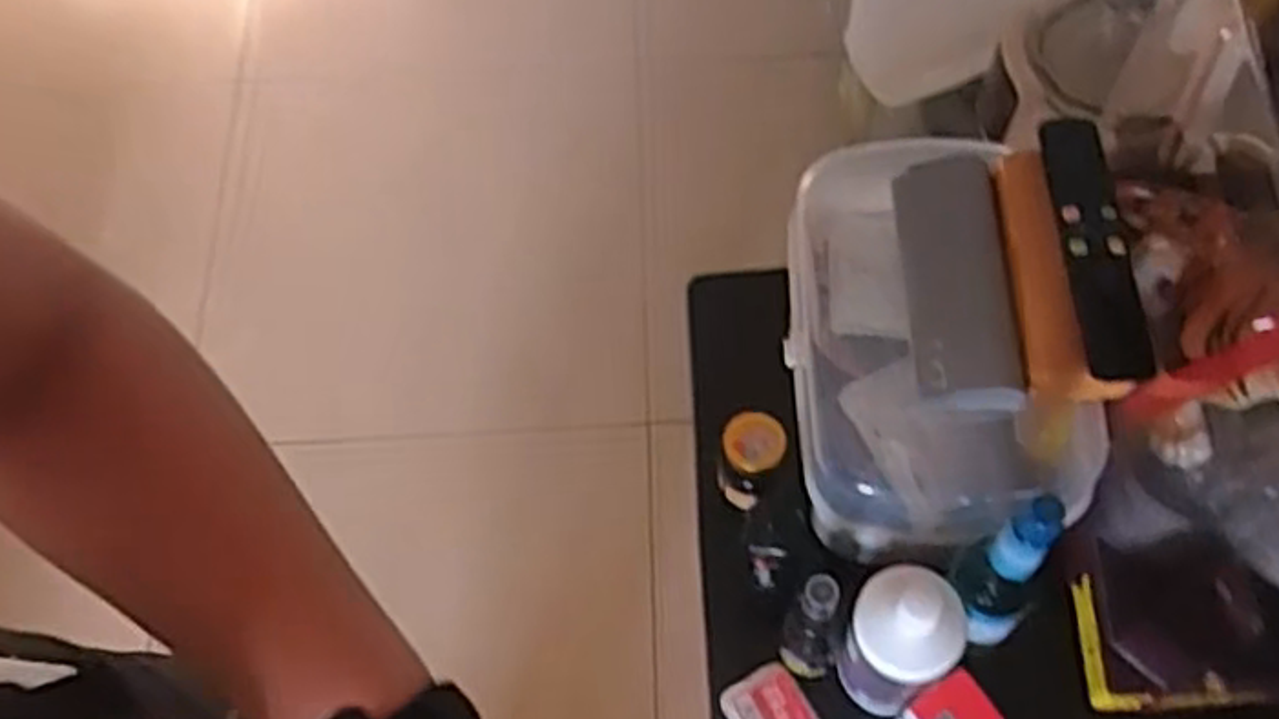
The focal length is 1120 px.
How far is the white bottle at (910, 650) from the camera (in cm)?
65.7
